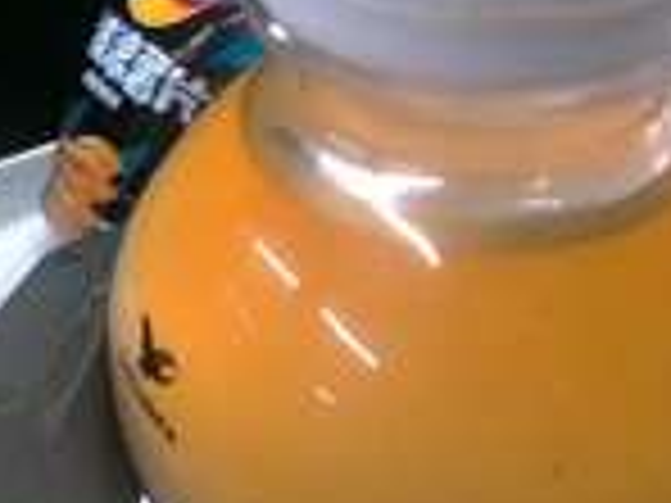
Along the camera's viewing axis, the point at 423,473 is 66 mm out.
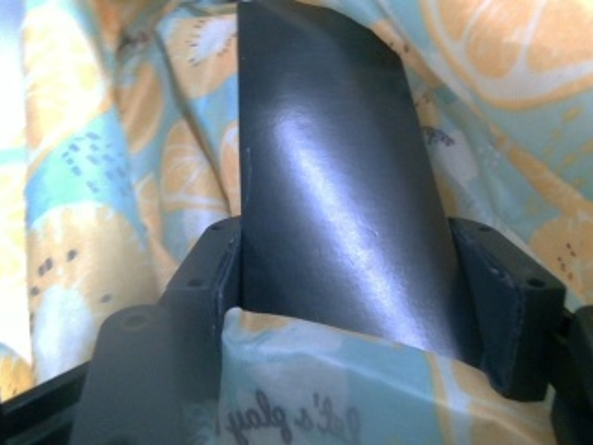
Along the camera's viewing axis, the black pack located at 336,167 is 93 mm out.
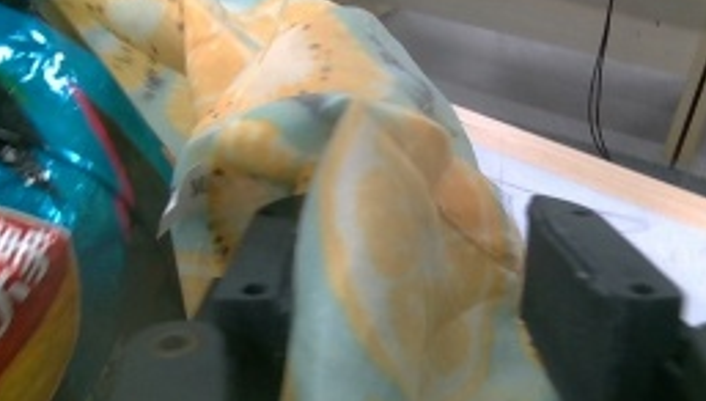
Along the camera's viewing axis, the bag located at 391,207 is 83 mm out.
